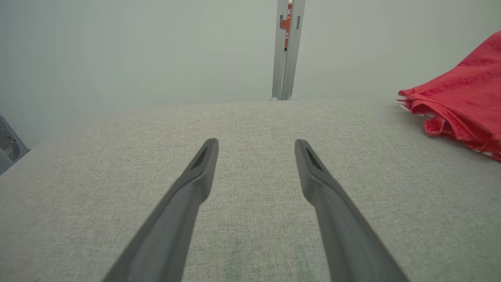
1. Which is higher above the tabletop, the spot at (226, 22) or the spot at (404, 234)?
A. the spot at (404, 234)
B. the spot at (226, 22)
B. the spot at (226, 22)
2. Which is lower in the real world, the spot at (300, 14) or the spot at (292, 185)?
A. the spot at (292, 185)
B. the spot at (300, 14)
A. the spot at (292, 185)
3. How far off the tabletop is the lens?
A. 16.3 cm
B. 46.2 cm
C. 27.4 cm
A. 16.3 cm
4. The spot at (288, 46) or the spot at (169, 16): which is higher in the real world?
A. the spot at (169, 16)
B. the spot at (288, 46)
A. the spot at (169, 16)
